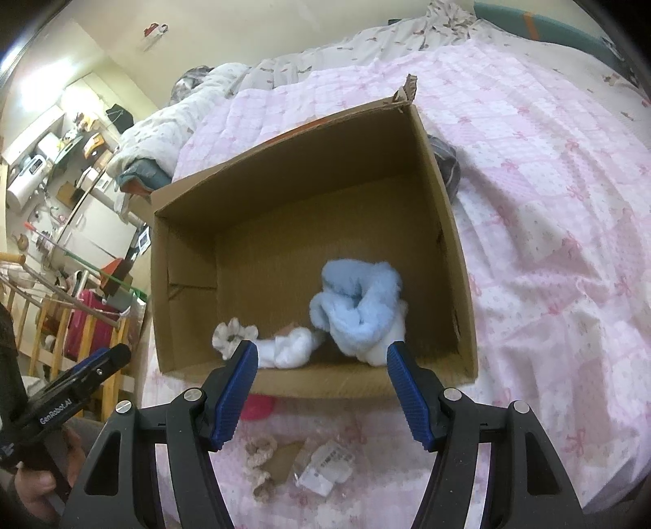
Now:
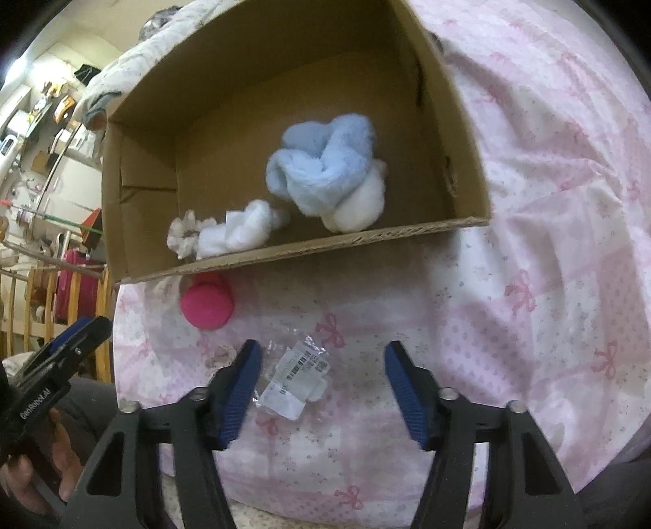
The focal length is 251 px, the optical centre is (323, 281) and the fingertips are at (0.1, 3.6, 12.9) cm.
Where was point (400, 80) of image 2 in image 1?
[424, 218]
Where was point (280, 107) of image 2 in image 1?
[316, 232]
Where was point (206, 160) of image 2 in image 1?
[247, 268]
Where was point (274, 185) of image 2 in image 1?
[317, 321]
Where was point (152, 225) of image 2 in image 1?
[195, 322]
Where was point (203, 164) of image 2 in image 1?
[243, 270]
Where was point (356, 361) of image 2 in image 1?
[375, 454]
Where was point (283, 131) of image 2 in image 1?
[322, 266]
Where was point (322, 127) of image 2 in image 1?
[357, 267]
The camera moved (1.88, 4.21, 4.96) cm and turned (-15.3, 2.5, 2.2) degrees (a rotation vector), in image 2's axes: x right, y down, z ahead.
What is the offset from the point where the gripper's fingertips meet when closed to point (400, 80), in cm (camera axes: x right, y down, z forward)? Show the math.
Match in image 1: (424, 218)
Lens distortion: too large to triangulate
Depth by eye ≈ 14.6 cm
Right of the camera ≈ 6.1 cm
Down from the camera ≈ -16.2 cm
Offset = (right, down, depth) − fingertips = (6.1, -16.2, 14.6) − (0.1, 3.6, 12.9) = (6.0, -19.8, 1.7) cm
Between the fingers? no
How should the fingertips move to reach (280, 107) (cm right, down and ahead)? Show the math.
Match in image 1: (316, 232)
Lens distortion: too large to triangulate
Depth by eye ≈ 18.7 cm
Right of the camera ≈ -3.9 cm
Down from the camera ≈ -16.0 cm
Offset = (right, down, depth) − fingertips = (-3.9, -16.0, 18.7) − (0.1, 3.6, 12.9) = (-4.0, -19.6, 5.8) cm
Between the fingers? no
